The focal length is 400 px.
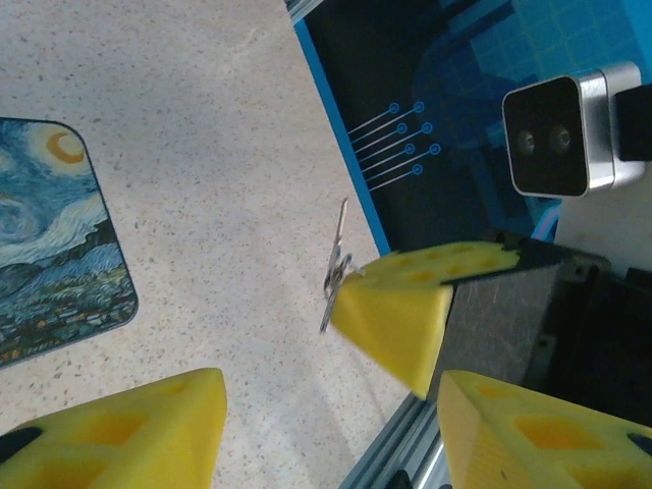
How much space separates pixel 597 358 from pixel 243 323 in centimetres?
32.2

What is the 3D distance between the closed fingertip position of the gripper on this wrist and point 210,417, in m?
0.028

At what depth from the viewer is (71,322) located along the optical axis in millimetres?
209

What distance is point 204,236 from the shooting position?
15.33 inches

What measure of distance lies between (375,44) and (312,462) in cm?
62.8

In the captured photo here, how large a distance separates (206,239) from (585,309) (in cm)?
33.3

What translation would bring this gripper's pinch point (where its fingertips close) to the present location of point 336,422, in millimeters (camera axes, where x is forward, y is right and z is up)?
(363, 11, -172)

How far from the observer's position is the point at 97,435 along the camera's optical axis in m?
0.068

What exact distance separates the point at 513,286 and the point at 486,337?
17 millimetres

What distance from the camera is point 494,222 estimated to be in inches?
24.11

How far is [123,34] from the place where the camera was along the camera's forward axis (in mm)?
386

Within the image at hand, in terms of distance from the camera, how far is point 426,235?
676 millimetres

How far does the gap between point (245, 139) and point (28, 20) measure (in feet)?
0.733

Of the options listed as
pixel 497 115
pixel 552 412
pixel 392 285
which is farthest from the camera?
pixel 497 115

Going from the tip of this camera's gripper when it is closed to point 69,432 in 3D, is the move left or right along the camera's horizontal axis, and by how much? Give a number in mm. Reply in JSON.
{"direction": "left", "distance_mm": 42}

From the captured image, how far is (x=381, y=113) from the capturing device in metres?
0.682

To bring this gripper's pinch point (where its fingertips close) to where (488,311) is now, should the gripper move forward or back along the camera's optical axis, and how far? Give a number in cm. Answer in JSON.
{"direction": "forward", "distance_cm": 2.3}

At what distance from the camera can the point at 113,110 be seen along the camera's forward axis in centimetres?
35.2

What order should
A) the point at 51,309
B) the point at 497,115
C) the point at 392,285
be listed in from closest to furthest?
the point at 392,285, the point at 51,309, the point at 497,115

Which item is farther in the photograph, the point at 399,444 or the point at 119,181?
the point at 399,444

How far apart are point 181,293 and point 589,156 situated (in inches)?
12.52

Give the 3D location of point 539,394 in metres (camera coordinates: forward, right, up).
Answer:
(0.075, 0.041, -0.029)

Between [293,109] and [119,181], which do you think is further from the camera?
[293,109]

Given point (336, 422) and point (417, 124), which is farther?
point (417, 124)

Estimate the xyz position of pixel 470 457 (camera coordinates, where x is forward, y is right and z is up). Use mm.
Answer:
(74, 27, -40)

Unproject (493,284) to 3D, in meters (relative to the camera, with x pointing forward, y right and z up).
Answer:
(0.115, 0.049, -0.012)

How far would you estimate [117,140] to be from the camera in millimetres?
347
